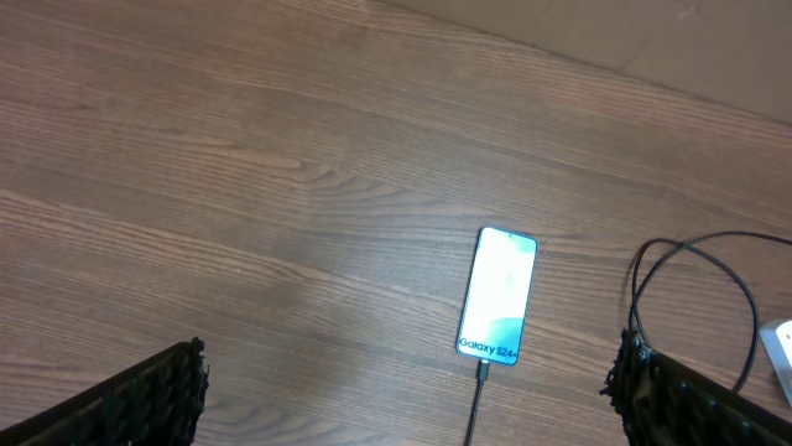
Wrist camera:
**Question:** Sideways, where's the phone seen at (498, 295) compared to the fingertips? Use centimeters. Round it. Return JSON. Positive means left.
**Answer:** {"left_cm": -12}

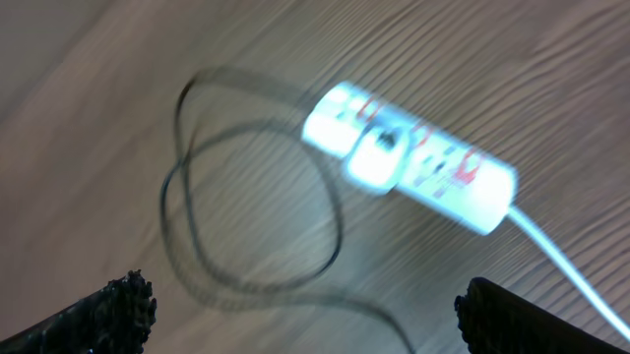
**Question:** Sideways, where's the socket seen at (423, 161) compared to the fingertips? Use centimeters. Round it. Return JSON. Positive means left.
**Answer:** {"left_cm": -10}

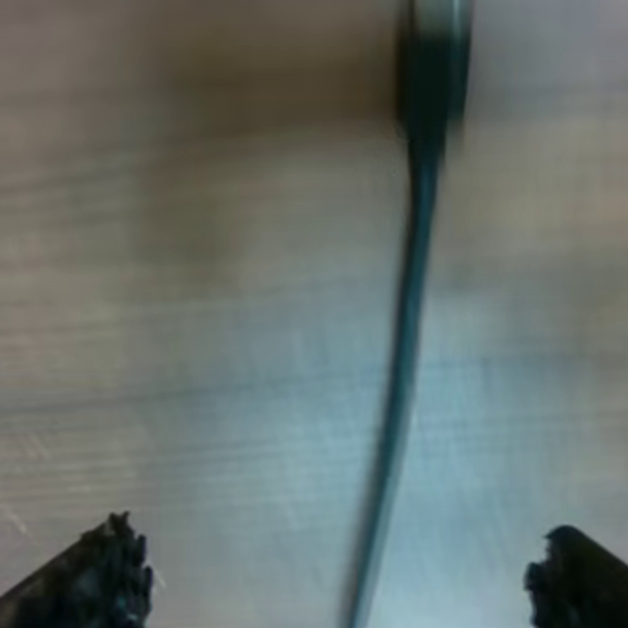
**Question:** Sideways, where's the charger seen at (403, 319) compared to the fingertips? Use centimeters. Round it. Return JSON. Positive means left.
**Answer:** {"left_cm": -1}

